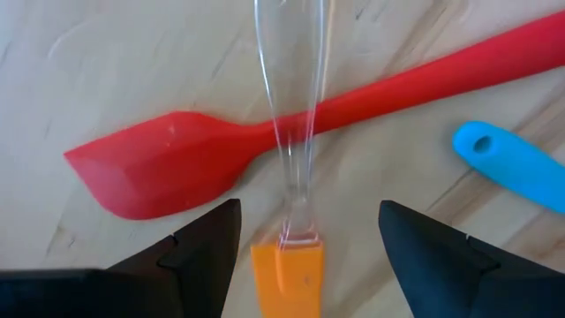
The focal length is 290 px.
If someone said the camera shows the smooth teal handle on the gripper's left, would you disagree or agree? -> Disagree.
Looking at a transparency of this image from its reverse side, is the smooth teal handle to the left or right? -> Left.
